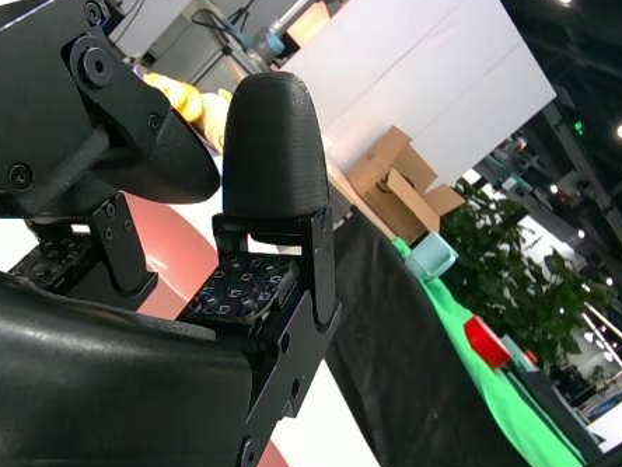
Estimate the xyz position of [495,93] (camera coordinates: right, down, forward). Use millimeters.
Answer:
(860, -659, 2668)

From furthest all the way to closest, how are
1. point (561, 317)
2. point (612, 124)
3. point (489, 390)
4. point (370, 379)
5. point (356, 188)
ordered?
1. point (612, 124)
2. point (561, 317)
3. point (356, 188)
4. point (370, 379)
5. point (489, 390)

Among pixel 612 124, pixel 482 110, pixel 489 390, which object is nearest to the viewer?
pixel 489 390

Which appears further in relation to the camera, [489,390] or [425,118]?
[425,118]

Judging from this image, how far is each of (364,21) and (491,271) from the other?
240.5 cm

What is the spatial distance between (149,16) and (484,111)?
6.866 feet

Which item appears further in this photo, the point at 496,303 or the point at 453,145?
the point at 496,303

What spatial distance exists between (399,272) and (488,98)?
180.6cm

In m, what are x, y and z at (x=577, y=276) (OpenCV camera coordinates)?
(1.850, 0.302, 4.000)

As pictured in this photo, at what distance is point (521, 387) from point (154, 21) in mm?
3109

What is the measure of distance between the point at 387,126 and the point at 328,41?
0.49 metres

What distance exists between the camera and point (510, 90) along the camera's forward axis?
8.800 ft

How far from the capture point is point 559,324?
3924mm

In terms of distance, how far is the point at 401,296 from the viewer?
1.11m

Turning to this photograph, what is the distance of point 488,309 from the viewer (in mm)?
4128

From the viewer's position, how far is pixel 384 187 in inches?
92.38

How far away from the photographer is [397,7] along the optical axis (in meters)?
2.37

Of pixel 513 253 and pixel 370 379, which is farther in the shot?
pixel 513 253

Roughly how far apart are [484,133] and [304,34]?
3.373 feet

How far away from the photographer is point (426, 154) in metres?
2.72

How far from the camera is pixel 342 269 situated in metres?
1.22

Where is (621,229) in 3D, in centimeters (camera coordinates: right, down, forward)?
(288.2, -4.0, 537.9)

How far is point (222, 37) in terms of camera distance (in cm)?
237.4
